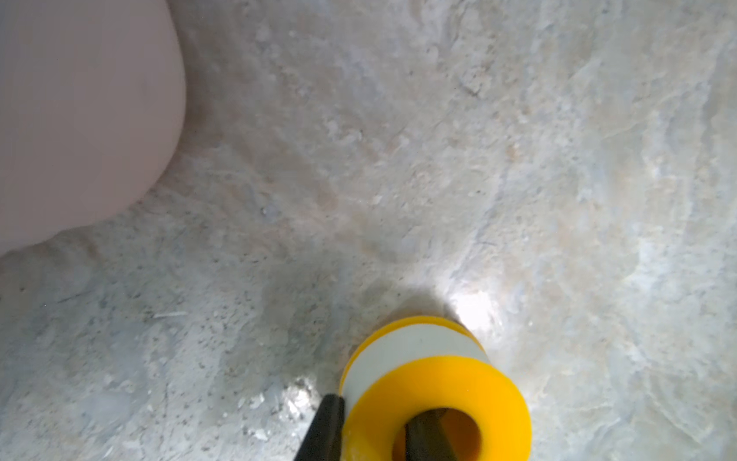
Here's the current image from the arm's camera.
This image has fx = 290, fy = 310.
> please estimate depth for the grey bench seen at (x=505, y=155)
10.0 cm
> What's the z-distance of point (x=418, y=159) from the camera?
10.1 cm
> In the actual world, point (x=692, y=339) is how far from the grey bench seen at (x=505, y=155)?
10.3 cm
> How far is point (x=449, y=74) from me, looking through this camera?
9.8 cm
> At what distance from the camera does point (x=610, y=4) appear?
9.5 cm
